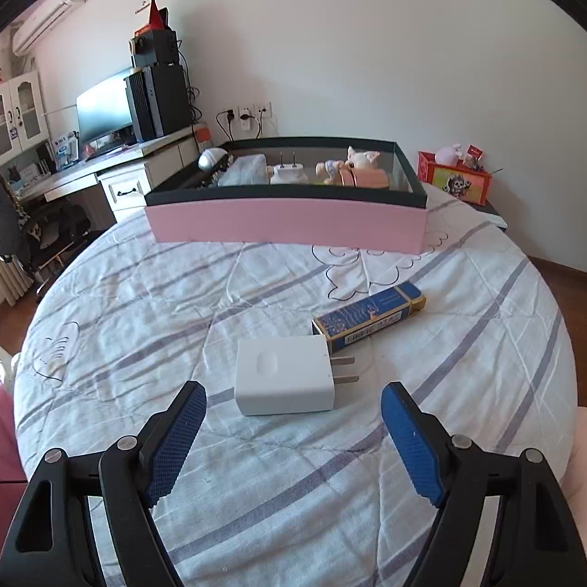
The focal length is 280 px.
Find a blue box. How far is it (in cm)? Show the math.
Pixel: (368, 316)
Opposite edges: (362, 299), (375, 332)
Size in the image = √((375 − 362)² + (332 − 299)²) = 35 px
Real size ≈ 2.3 cm
Depth = focal length × real size ÷ size in the image = 280 × 2.3 ÷ 35 = 18.4 cm
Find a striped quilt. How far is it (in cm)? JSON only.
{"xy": [160, 312], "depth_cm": 20.5}
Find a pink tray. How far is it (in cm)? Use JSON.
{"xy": [288, 225], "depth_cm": 24.8}
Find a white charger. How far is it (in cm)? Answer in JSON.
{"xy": [281, 383], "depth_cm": 13.6}
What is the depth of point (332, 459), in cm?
12.2
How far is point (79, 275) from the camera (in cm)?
25.7
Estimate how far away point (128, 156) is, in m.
0.880
